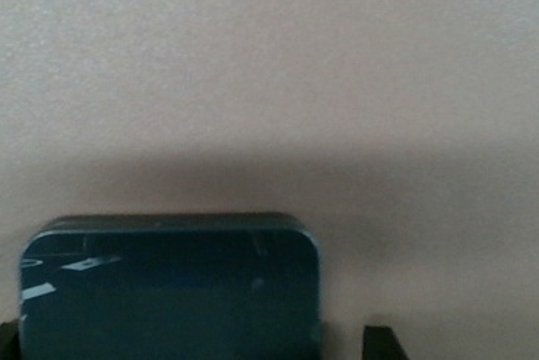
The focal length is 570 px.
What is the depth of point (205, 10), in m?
0.149
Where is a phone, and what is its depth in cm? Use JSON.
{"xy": [171, 325], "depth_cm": 13.6}
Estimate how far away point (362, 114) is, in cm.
15.4
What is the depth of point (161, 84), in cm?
14.9
